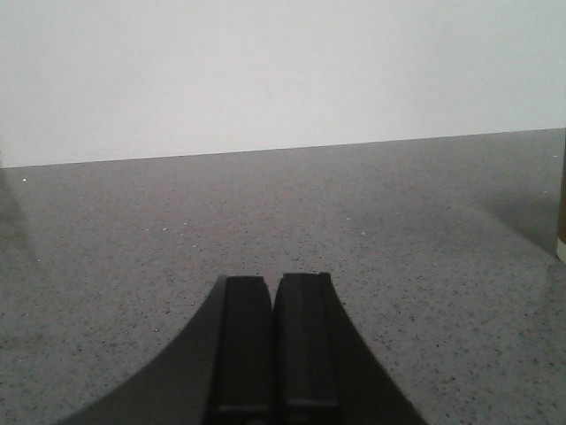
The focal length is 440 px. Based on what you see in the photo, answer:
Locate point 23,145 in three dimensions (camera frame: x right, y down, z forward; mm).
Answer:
(-370, -73, 659)

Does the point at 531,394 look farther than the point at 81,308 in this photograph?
No

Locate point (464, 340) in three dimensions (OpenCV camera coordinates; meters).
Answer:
(0.121, 0.091, 0.275)

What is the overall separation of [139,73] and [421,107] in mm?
436

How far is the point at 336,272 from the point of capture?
0.352 meters

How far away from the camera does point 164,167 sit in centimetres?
62.7

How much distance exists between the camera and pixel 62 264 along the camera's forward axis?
15.17 inches

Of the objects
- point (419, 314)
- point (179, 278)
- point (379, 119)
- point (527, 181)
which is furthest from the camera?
point (379, 119)

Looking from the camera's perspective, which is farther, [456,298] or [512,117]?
[512,117]

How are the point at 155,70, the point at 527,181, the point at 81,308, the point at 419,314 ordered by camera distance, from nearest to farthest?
1. the point at 419,314
2. the point at 81,308
3. the point at 527,181
4. the point at 155,70

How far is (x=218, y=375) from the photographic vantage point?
75 millimetres

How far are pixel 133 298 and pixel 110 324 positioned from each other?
3.0cm

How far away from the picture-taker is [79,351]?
28.1 centimetres

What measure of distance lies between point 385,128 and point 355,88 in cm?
8.4

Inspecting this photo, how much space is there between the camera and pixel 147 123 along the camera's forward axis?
2.182 ft

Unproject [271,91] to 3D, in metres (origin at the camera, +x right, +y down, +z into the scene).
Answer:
(0.000, -0.156, 0.666)

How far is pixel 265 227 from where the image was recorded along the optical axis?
1.418ft

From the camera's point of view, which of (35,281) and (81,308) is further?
(35,281)

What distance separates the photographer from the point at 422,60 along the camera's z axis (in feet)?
2.200

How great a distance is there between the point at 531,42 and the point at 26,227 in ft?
2.431

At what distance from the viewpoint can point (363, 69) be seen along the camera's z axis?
0.667 metres

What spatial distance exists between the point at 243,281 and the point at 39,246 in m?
0.378

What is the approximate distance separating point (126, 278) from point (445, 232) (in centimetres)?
28.6
